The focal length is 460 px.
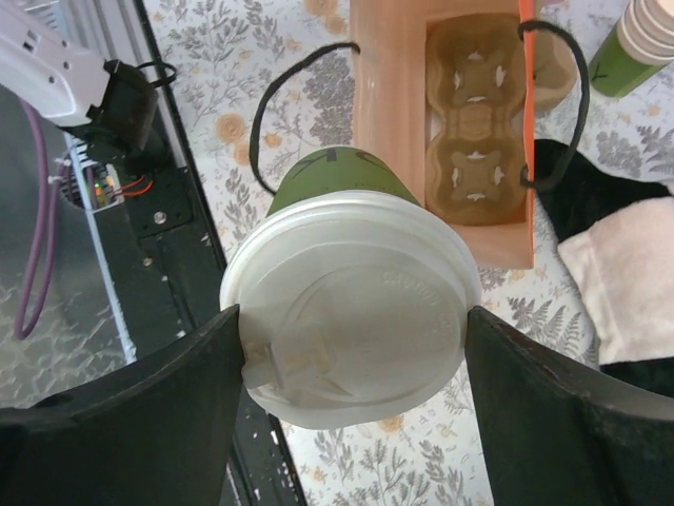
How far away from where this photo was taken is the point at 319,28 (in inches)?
24.27

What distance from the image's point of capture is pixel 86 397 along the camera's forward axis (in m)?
0.08

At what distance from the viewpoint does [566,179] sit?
0.51 metres

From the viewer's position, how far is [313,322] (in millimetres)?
141

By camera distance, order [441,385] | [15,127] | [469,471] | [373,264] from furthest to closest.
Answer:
[15,127], [469,471], [441,385], [373,264]

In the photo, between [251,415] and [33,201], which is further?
[33,201]

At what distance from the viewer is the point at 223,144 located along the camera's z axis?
22.79 inches

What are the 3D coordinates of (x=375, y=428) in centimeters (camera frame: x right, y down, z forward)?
(4.3, 19.6, 50.3)

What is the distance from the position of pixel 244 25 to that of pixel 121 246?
0.33 meters

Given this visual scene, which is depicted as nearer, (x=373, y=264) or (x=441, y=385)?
(x=373, y=264)

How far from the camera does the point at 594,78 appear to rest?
575 mm

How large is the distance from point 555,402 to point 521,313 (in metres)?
0.49

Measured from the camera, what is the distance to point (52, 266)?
54.4 cm

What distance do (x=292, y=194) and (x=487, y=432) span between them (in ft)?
0.34

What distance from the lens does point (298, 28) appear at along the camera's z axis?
2.022ft

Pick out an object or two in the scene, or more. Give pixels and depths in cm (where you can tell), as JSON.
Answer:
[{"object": "orange paper bag", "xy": [388, 116]}, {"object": "brown cup carrier", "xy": [476, 116]}, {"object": "takeout coffee", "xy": [360, 264], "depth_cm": 13.2}]

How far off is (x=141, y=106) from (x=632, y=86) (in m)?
0.57

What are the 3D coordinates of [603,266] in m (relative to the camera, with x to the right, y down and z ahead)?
(0.284, 0.014, 0.468)
